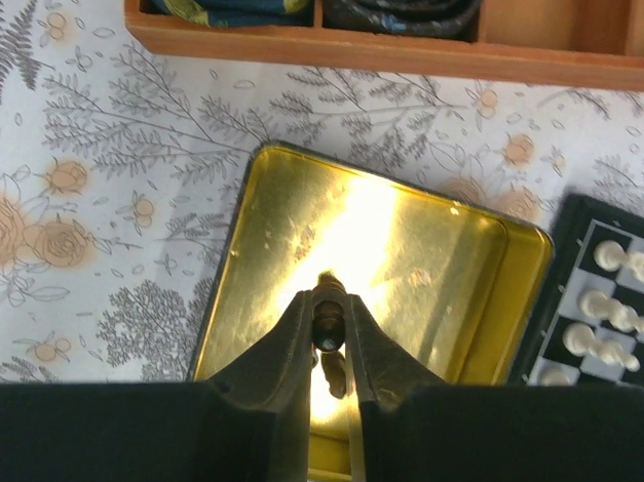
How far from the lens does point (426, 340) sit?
28.6cm

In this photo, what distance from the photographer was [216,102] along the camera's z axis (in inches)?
10.14

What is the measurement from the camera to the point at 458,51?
8.62 inches

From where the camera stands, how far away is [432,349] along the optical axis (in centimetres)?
28.8

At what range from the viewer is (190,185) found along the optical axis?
262 millimetres

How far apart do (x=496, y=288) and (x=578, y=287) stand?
2.15 inches

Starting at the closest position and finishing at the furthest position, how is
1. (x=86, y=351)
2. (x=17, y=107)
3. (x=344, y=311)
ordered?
(x=344, y=311)
(x=17, y=107)
(x=86, y=351)

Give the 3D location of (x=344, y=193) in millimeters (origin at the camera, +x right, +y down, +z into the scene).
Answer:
(14, -29, 268)

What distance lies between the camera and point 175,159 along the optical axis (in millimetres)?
260

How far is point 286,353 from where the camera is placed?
0.091 metres

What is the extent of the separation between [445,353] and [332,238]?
0.356 ft

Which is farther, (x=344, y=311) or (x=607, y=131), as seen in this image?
(x=607, y=131)

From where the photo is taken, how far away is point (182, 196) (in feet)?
0.863

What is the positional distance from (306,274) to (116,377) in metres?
0.133

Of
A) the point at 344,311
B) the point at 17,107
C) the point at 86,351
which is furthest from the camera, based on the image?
the point at 86,351

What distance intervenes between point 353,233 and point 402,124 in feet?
0.240

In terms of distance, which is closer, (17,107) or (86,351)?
(17,107)

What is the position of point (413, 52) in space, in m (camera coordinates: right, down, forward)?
(0.046, -0.095, 0.221)

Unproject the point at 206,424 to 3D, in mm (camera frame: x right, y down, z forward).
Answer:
(-8, 13, 32)

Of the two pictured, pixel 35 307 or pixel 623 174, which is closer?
pixel 35 307

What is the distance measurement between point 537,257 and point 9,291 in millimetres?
304

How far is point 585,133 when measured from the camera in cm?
28.3

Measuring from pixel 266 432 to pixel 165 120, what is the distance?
0.243 m
